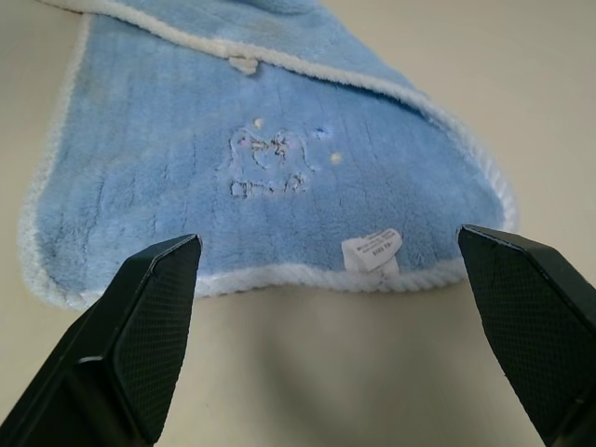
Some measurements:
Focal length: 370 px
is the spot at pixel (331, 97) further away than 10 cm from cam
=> Yes
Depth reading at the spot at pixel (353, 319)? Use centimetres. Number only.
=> 14.8
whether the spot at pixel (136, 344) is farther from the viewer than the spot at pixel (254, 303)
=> No
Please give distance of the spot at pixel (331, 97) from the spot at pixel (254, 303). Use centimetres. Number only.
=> 13.9
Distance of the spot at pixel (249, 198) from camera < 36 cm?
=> Yes
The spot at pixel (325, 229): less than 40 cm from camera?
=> Yes
